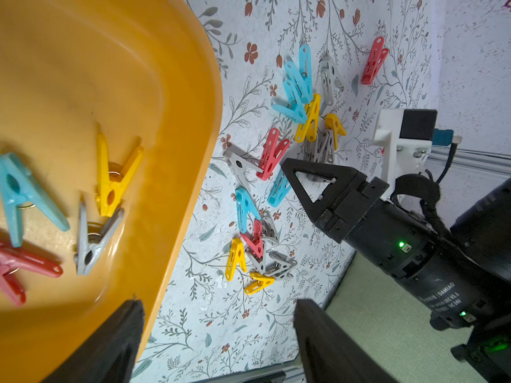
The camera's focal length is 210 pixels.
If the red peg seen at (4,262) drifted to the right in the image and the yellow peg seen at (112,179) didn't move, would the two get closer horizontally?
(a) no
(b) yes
b
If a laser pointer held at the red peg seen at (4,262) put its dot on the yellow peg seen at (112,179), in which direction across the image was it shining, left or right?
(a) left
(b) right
b
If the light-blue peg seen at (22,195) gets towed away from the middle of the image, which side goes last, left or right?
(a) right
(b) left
a
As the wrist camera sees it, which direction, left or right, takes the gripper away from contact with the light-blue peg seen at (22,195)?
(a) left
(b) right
b
